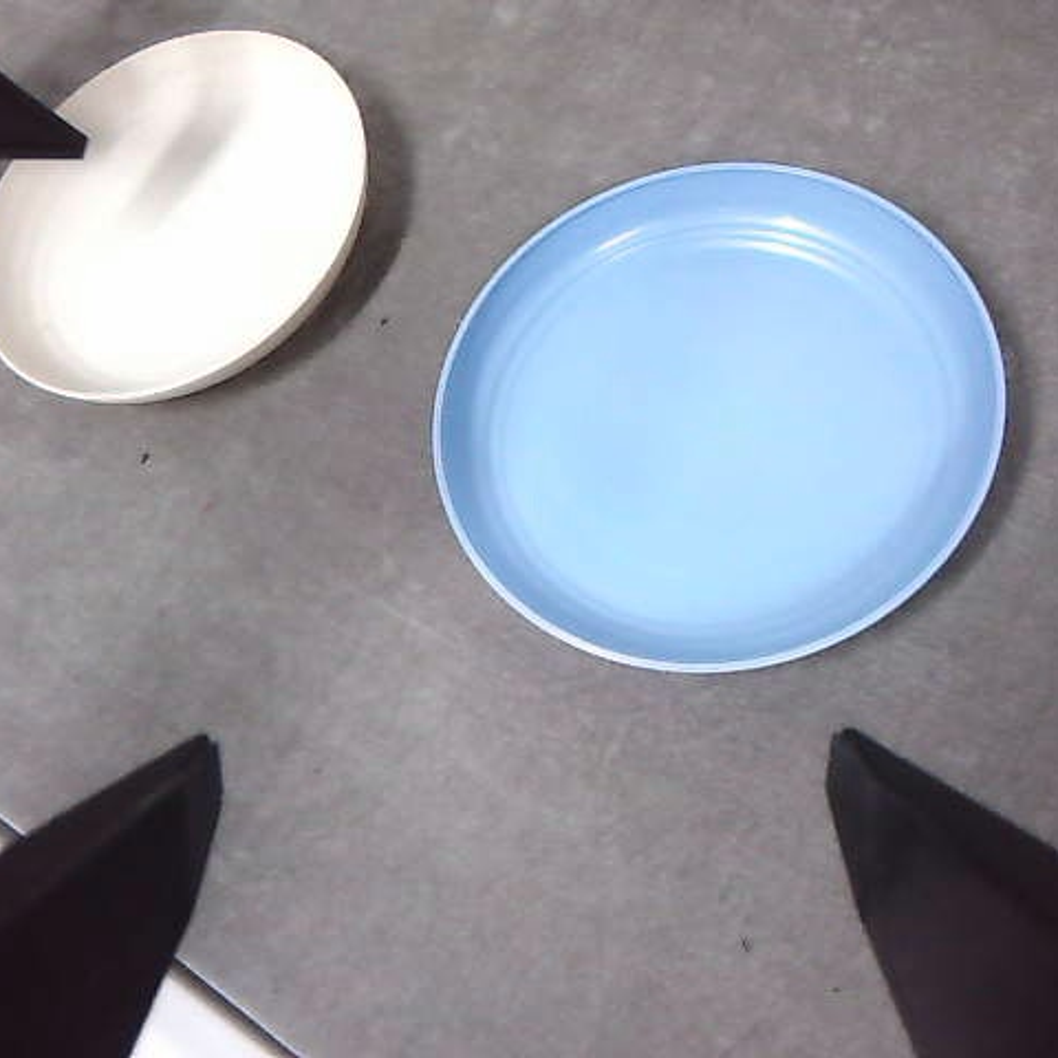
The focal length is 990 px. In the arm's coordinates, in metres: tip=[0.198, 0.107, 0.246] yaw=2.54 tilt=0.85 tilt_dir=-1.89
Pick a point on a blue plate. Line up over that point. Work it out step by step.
Blue plate: pixel (719, 408)
Going straight down, the gripper lands at: (732, 903)
Gap right in the picture ≈ 0.012 m
Gap up in the picture ≈ 0.174 m
Picture right, in the arm's axes = (cos(yaw), sin(yaw)) = (cos(2.54), sin(2.54)) = (-0.824, 0.566)
Picture up, in the arm's axes = (-sin(yaw), cos(yaw)) = (-0.566, -0.824)
Move = gap right * picture right + gap up * picture up = 0.012 * (-0.824, 0.566) + 0.174 * (-0.566, -0.824) = (-0.108, -0.137) m
New position = tip + move = (0.198, 0.107) + (-0.108, -0.137) = (0.090, -0.030) m
Distance to move = sqrt((-0.108)^2 + (-0.137)^2) = 0.174 m
Already lined up (within 0.02 m)? 0.174 >= 0.02, so no
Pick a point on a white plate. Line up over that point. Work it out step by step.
White plate: pixel (146, 265)
Going straight down, the gripper lands at: (732, 903)
Gap right in the picture ≈ -0.249 m
Gap up in the picture ≈ 0.286 m
Picture right, in the arm's axes = (cos(yaw), sin(yaw)) = (cos(2.54), sin(2.54)) = (-0.824, 0.566)
Picture up, in the arm's axes = (-sin(yaw), cos(yaw)) = (-0.566, -0.824)
Move = gap right * picture right + gap up * picture up = -0.249 * (-0.824, 0.566) + 0.286 * (-0.566, -0.824) = (0.043, -0.377) m
New position = tip + move = (0.198, 0.107) + (0.043, -0.377) = (0.241, -0.270) m
Distance to move = sqrt(0.043^2 + (-0.377)^2) = 0.379 m
Already lined up (within 0.02 m)? 0.379 >= 0.02, so no
